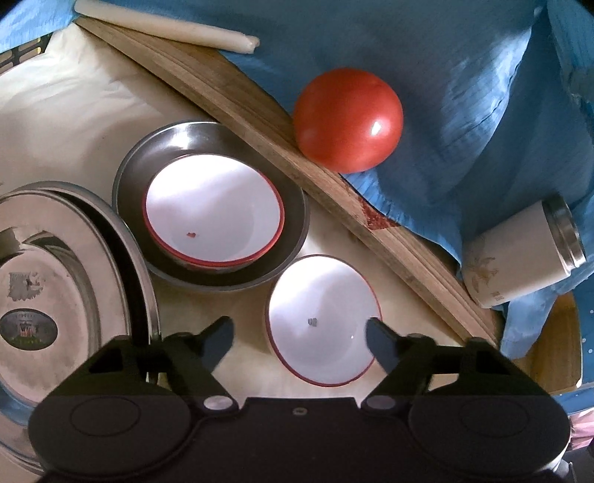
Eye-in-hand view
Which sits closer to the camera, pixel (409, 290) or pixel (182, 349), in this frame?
pixel (182, 349)
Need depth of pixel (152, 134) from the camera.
approximately 5.7 inches
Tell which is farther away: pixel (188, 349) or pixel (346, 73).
pixel (346, 73)
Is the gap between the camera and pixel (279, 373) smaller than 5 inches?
no
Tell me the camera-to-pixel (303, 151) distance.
approximately 6.3 inches
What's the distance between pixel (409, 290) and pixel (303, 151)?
approximately 5.3 inches
